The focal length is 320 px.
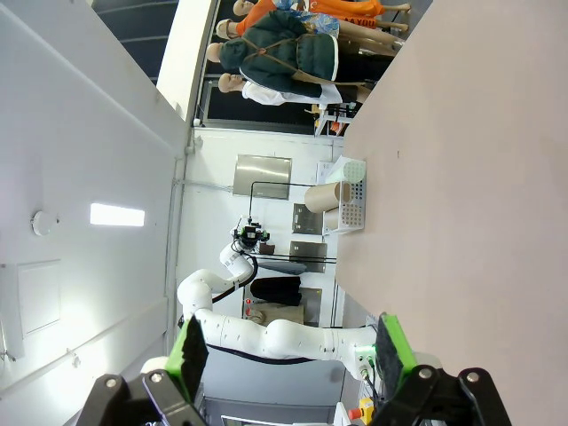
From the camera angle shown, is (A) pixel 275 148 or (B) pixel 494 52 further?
(A) pixel 275 148

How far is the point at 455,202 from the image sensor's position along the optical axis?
40.1 cm

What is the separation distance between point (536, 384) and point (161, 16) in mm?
5372

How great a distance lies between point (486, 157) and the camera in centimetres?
32.8

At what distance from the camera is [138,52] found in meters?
3.938

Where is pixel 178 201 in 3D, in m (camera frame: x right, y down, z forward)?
(-1.468, -0.325, 4.245)

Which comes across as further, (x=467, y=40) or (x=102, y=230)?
(x=102, y=230)

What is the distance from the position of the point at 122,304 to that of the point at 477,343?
121.26 inches

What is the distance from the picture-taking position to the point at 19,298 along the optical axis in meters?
1.344

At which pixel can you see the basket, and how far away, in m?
(353, 209), 0.828 m

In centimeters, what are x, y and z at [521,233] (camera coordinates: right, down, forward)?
(23.5, 0.9, 26.3)

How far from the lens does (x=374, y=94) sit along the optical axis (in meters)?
0.813

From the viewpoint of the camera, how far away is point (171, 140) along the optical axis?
12.476 feet

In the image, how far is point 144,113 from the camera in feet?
9.523

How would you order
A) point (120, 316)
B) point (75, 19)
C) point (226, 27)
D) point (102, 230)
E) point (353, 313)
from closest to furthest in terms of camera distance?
point (75, 19) < point (226, 27) < point (102, 230) < point (120, 316) < point (353, 313)

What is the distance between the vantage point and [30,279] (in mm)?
1455

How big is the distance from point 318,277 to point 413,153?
12.311 ft

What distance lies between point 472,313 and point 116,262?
9.591ft
